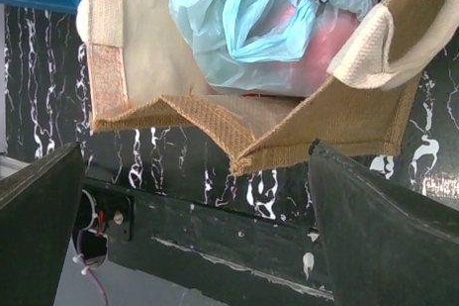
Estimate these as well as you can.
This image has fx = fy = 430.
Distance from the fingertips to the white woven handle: 0.089 meters.
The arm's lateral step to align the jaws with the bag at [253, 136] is 0.031 meters to the right.
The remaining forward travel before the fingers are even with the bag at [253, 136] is 0.049 meters.
